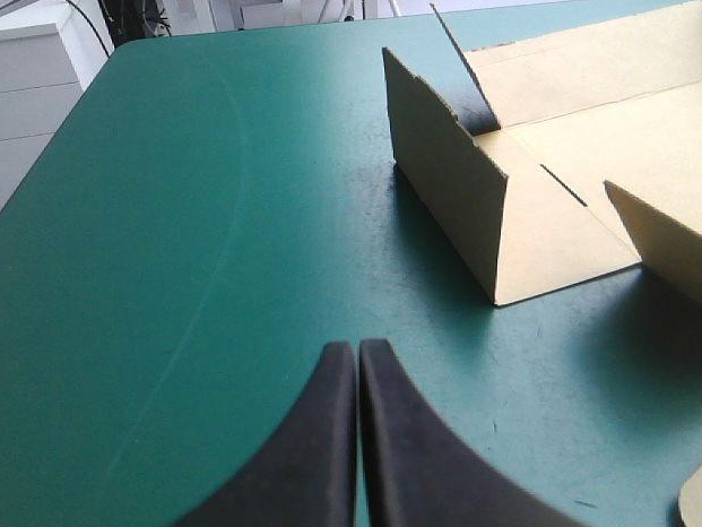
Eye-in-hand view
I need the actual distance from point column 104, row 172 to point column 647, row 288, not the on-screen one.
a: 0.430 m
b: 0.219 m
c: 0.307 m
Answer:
a: 0.430 m
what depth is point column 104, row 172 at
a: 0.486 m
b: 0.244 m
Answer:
a: 0.486 m
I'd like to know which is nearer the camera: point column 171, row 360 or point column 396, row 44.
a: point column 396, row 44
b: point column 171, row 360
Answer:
b: point column 171, row 360
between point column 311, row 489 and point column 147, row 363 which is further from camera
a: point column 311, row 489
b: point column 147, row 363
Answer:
b: point column 147, row 363
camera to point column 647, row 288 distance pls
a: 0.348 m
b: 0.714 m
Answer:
a: 0.348 m
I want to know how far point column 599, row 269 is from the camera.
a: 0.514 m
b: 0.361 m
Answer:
b: 0.361 m
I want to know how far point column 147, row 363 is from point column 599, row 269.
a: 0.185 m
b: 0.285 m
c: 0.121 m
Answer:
b: 0.285 m
